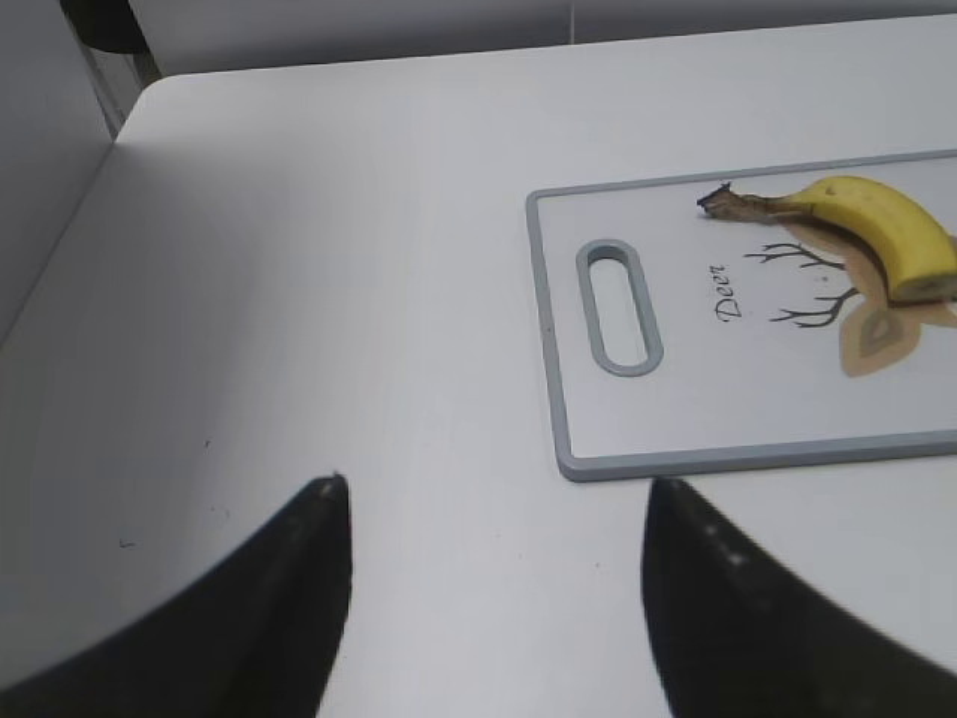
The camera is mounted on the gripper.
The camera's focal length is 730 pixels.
Which way should the cutting board at (712, 344) slide to reach the farther side edge of the photo, left or right? Return JSON.
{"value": "left"}
Which of the image's two halves, left or right, should you print if you want the banana in the print? Return JSON.
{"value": "right"}
